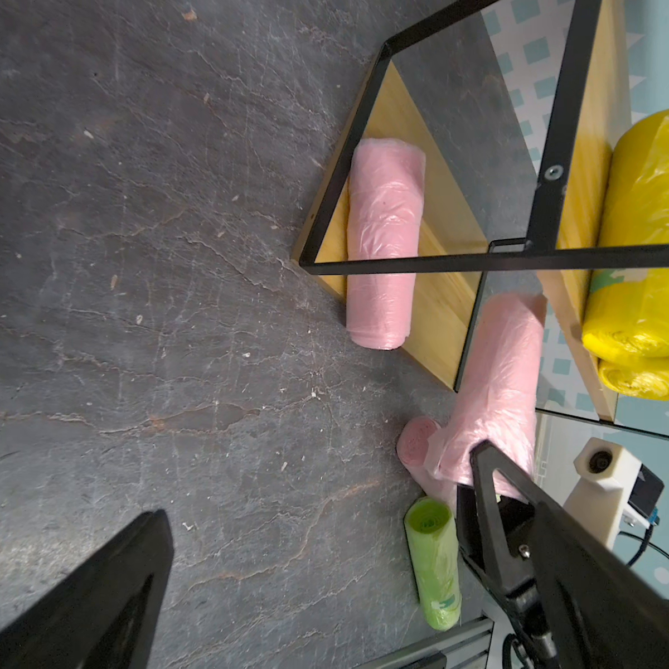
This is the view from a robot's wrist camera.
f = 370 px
Which is closer to the gripper's jaws: the glossy yellow roll located at column 639, row 384, or the green roll located at column 427, row 521?
The glossy yellow roll
Given the gripper's current pointing direction, how far ahead of the fingertips is the pink roll located at column 387, row 161?
0.236 metres
Sideways and up-down adjustment to point the claw at the pink roll located at column 387, row 161?
Right 0.031 metres; up 0.064 metres
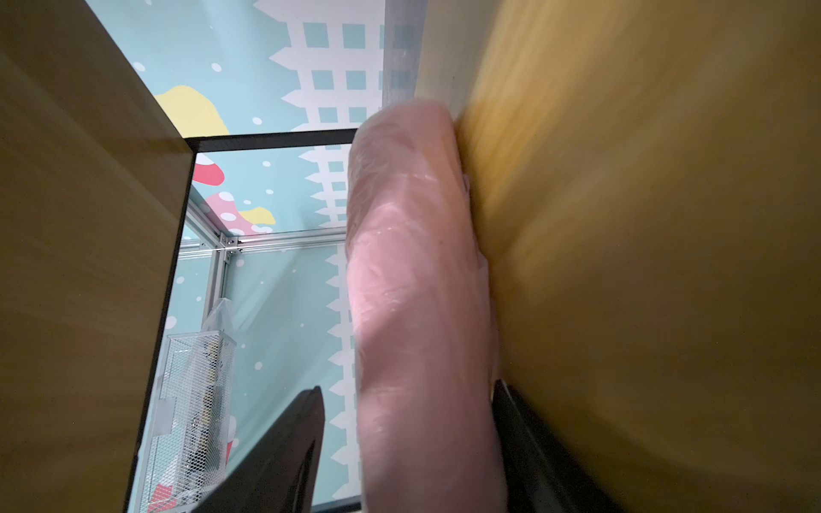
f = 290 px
Given the gripper's current pointing direction, how far ahead of the fingertips is the labelled pink roll located at column 417, row 266?
0.009 metres
Sideways and up-down adjustment to point the claw at the labelled pink roll located at column 417, row 266?
Right 0.003 metres; up 0.047 metres
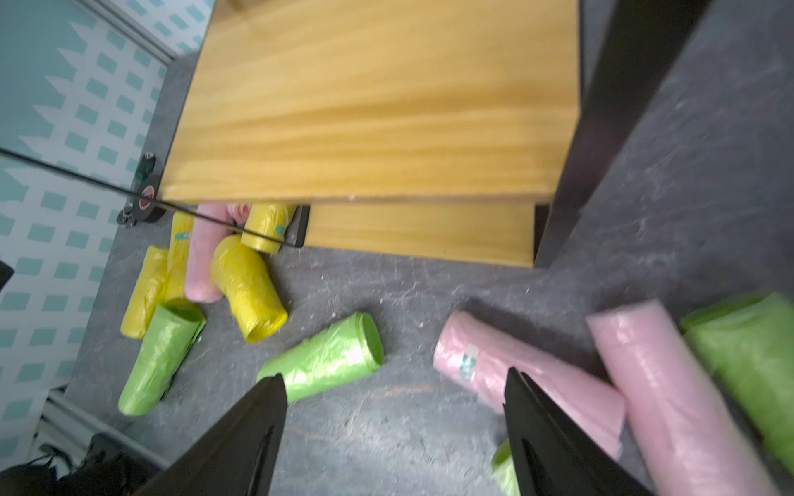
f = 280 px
Given the gripper's current pointing direction, how far ahead of the fingertips is the yellow roll located at column 241, row 277?
0.234 metres
Sideways and up-down adjustment to point the claw at the pink roll located at column 701, row 460?
Right 0.181 metres; down 0.093 metres
